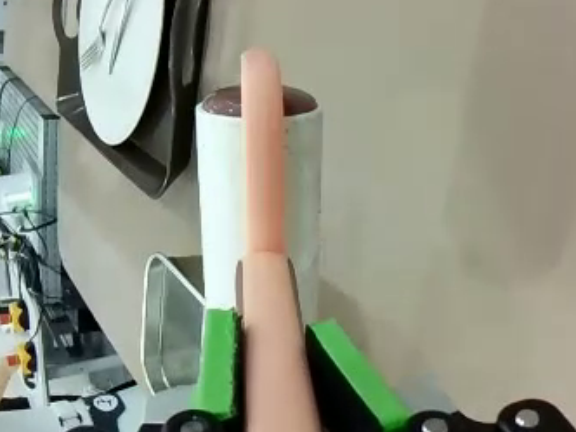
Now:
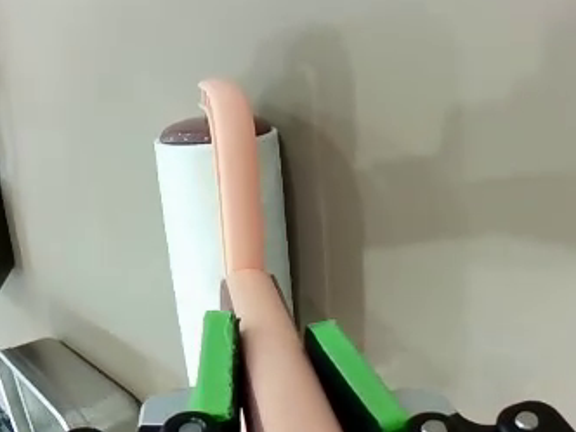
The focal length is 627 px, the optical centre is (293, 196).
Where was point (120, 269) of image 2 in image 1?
[374, 213]
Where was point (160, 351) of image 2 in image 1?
[396, 312]
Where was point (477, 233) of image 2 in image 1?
out of view
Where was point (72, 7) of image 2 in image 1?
out of view
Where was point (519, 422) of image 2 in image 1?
on the gripper
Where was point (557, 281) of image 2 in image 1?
out of view
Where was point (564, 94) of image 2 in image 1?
out of view
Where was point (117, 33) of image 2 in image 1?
out of view
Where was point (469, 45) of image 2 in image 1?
out of view
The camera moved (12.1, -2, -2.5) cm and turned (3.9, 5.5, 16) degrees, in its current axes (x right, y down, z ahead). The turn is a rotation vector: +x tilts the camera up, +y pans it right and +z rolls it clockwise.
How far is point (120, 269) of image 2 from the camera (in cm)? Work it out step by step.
Same point in image 1: (374, 213)
Lens distortion: small
Without the rotation = (374, 213) rotated by (-3.9, -5.5, -16) degrees = (322, 240)
Parallax in x = 322 − 120 = 202 px
Pixels from centre = 322 − 293 = 29 px
Depth = (focal length × move right − pixels from centre × move ahead) / parallax = (627 × 12.1 − 29 × (-2.5)) / 202 = (7586.7 − (-72.5)) / 202 = 7659.2 / 202 = 37.9 cm
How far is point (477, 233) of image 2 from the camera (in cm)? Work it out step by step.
Same point in image 1: out of view, so can't triangulate
Depth by eye ≈ 18.3 cm
